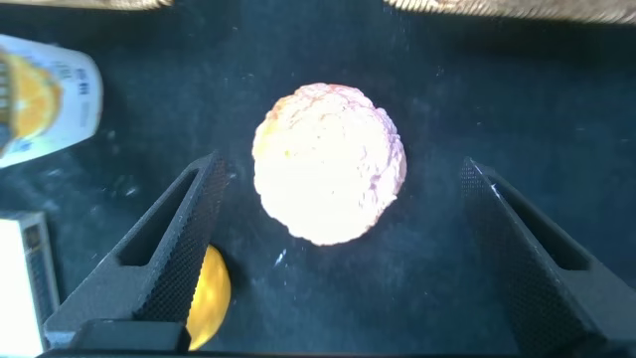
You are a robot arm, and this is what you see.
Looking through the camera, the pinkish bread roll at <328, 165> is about 0.13 m away.
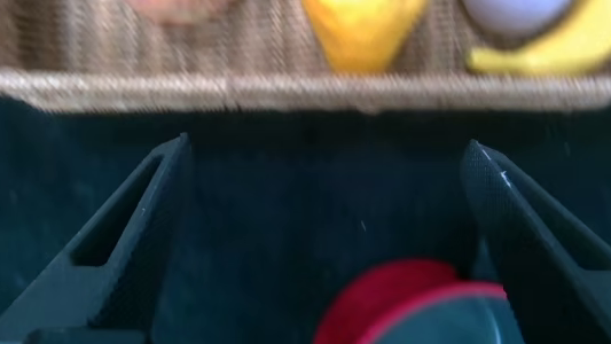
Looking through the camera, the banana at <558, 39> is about 0.22 m away.
